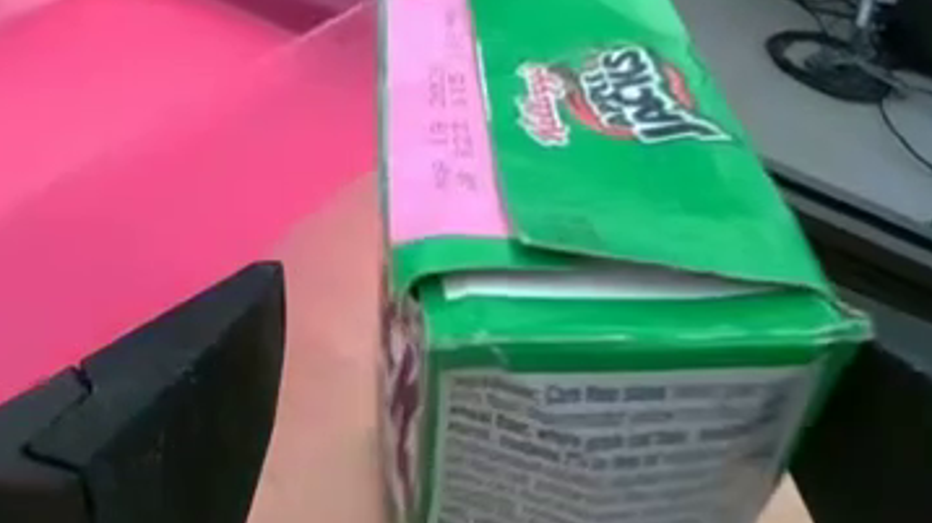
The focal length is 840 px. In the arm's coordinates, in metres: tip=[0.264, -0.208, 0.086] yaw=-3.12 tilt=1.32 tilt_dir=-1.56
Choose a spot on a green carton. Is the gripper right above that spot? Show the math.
Green carton: at (623, 336)
Where the gripper would land: (508, 294)
Offset right in the image ≈ 0.006 m
Offset up in the image ≈ -0.027 m
Image right, in the arm's axes = (cos(yaw), sin(yaw)) = (cos(-3.12), sin(-3.12)) = (-1.000, -0.022)
Image up, in the arm's axes = (-sin(yaw), cos(yaw)) = (0.022, -1.000)
Move = offset right × image right + offset up × image up = 0.006 × (-1.000, -0.022) + (-0.027) × (0.022, -1.000) = (-0.007, 0.027) m
Target = tip + move = (0.264, -0.208) + (-0.007, 0.027) = (0.257, -0.181) m
Distance to move = √((-0.007)² + 0.027²) = 0.028 m
Lined up (within 0.02 m)? 0.028 ≥ 0.02, so no
